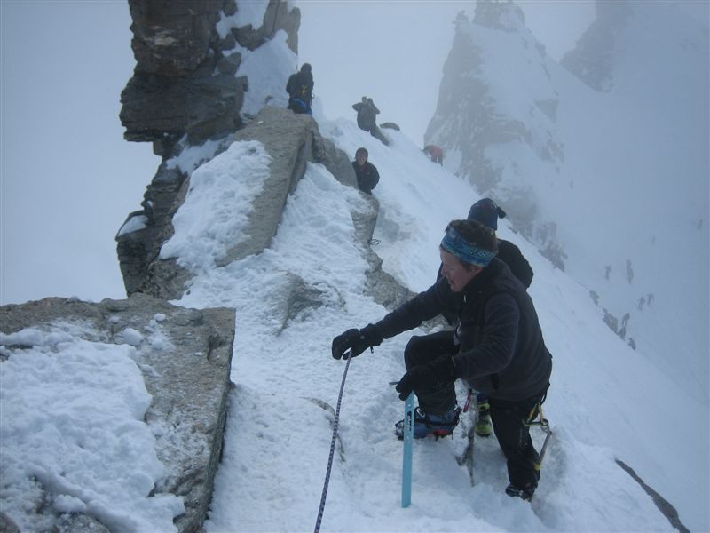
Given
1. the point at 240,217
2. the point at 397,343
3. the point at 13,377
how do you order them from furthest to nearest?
1. the point at 240,217
2. the point at 397,343
3. the point at 13,377

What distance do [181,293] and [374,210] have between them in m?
4.61

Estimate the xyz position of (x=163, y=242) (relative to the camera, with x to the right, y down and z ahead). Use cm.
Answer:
(-325, -41, 774)

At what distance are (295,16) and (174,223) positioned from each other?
15.1 metres

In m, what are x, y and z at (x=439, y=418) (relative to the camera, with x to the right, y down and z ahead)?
(0.77, 1.39, 4.15)

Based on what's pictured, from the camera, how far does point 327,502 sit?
3.25 metres

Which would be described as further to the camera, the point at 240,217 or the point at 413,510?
the point at 240,217

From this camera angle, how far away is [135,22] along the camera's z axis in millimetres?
14641

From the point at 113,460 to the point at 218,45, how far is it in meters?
16.0

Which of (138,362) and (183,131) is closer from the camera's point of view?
(138,362)

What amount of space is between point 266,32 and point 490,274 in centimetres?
1713

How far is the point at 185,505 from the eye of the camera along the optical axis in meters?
2.70

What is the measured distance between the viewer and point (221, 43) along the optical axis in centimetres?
1573

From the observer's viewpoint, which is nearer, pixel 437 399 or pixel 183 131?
pixel 437 399

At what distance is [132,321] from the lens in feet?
12.8

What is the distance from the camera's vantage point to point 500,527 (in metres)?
3.54

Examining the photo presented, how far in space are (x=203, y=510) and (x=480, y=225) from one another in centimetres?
269

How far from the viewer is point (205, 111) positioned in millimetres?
15062

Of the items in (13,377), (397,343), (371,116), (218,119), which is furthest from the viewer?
(371,116)

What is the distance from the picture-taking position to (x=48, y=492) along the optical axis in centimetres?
235

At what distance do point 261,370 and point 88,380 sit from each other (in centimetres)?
211

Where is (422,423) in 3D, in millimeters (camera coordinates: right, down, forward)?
(618, 1444, 4199)

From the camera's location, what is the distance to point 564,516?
389 centimetres
